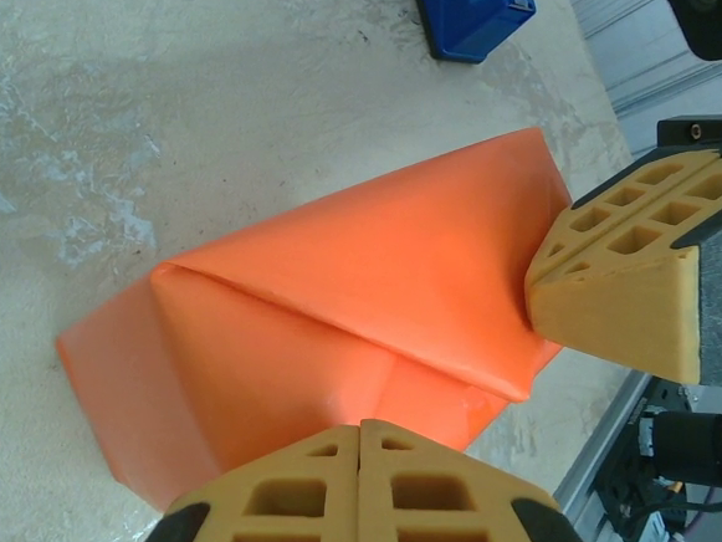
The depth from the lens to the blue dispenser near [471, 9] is 0.357 meters.
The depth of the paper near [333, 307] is 0.093 meters.
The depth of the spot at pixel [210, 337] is 0.088 meters.
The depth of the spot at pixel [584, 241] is 0.130 meters.
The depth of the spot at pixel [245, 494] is 0.067 meters.
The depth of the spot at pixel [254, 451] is 0.092 meters.
